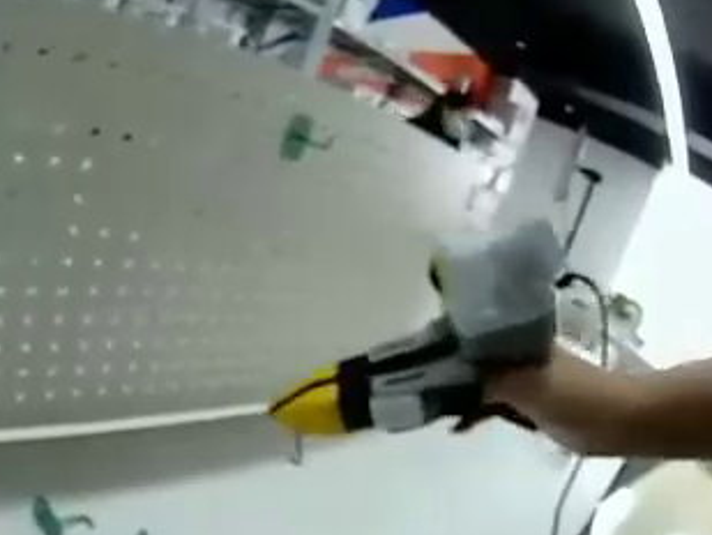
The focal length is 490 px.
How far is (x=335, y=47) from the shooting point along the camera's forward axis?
10.693 feet

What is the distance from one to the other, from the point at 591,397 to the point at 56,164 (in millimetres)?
375

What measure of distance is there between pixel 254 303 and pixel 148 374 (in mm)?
126

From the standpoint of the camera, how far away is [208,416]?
501mm

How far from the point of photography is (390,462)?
57.5 cm

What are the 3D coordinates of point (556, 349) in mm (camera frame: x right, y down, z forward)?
(123, 43, 277)

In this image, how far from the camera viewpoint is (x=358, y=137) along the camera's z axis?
48.3 centimetres

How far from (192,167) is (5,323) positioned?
7.64 inches

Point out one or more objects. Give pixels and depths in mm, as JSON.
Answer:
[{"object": "big white perforated pegboard", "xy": [81, 204], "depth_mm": 316}]

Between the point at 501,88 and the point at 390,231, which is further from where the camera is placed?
the point at 501,88

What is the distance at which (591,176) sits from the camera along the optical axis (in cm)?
214.6

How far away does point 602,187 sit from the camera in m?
5.371

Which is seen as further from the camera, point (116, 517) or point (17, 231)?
point (116, 517)

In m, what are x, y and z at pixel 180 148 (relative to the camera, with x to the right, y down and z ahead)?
(-0.130, -0.096, 0.357)

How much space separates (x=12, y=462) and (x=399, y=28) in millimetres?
4219

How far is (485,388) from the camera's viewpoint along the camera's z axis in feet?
0.870

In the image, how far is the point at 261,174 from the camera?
0.421 metres

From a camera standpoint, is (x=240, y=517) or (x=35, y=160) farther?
(x=240, y=517)
